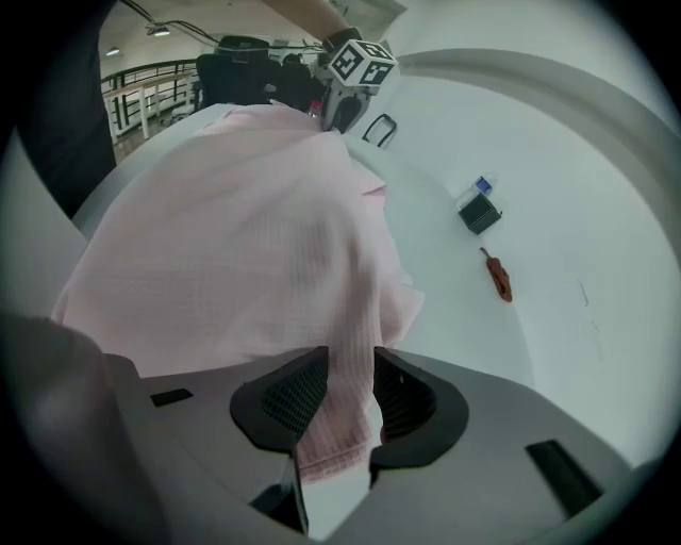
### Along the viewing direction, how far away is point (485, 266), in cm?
~39.9 cm

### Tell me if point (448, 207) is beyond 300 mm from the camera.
Yep

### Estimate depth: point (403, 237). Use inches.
~10.4 in

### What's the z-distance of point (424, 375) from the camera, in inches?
~2.5 in

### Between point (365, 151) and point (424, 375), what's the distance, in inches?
~22.0 in

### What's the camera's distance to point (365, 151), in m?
~0.429 m

